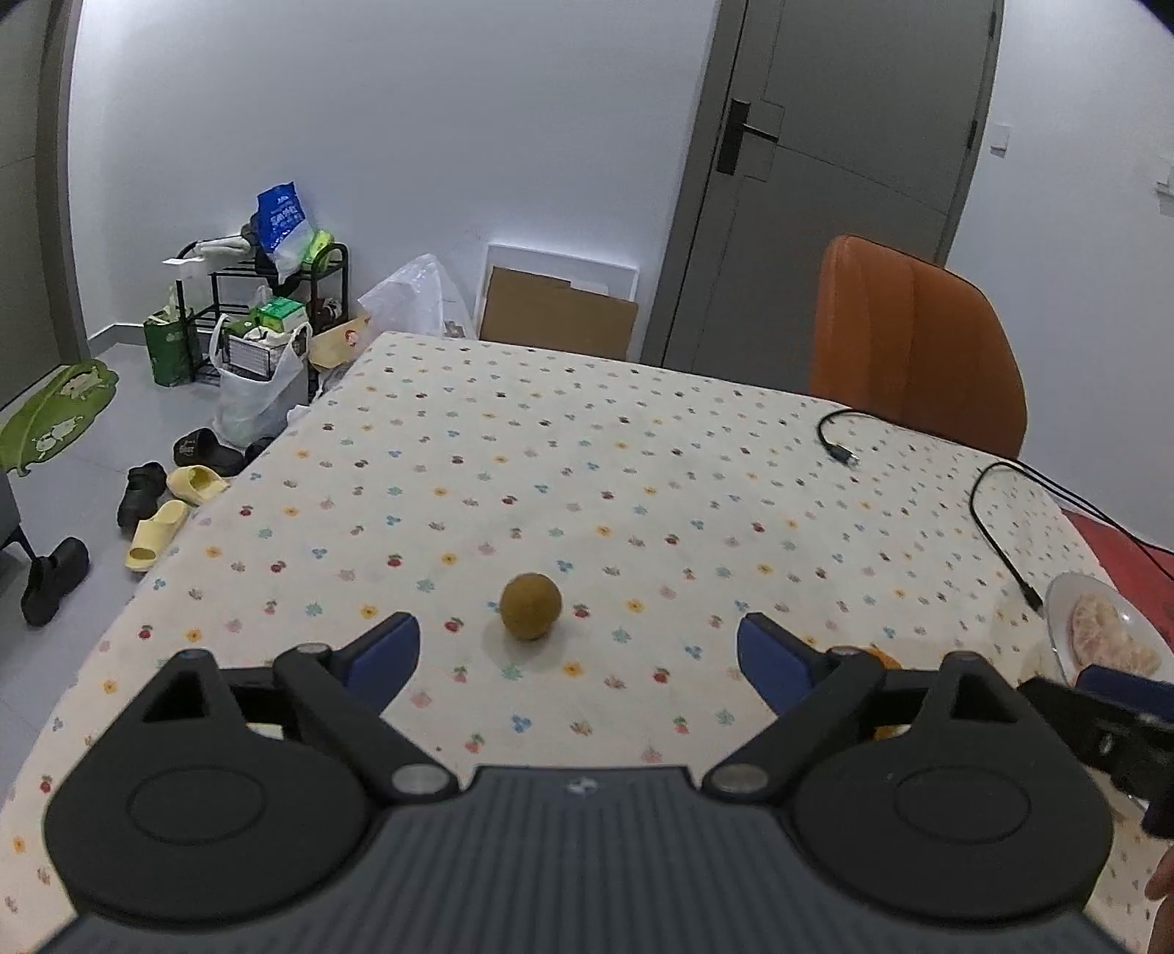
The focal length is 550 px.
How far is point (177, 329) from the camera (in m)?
1.472
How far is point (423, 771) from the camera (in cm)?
6.1
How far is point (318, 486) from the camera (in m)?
0.272
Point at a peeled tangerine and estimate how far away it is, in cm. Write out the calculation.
Position in the image: (532, 601)
Endpoints: (506, 628), (552, 582)
Apparent size = sqrt((552 - 506)^2 + (628 - 582)^2) = 65 px
Physical size: about 2.7 cm
Depth = focal length * physical size / apparent size = 550 * 2.7 / 65 = 22.8 cm
